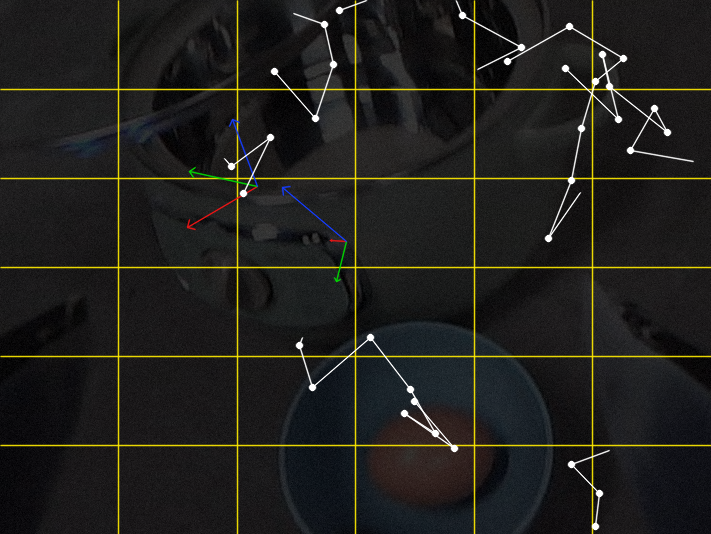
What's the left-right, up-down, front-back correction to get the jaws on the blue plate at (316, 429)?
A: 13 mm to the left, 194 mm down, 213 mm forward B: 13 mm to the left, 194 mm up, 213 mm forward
A
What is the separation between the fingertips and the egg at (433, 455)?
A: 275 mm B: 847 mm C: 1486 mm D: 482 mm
A
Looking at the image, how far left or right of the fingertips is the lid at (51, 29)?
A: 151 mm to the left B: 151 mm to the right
A
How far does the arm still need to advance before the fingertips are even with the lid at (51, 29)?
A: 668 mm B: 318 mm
B
